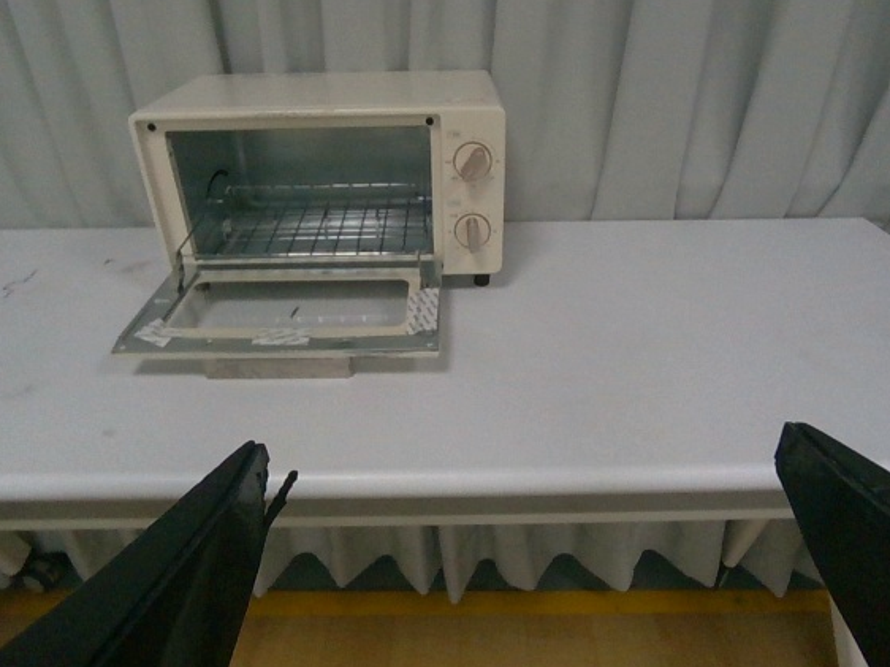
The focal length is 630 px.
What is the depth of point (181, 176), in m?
0.63
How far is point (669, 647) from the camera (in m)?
1.04
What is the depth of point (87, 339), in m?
0.63
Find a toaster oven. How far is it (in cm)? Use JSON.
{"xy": [315, 200], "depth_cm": 78.2}
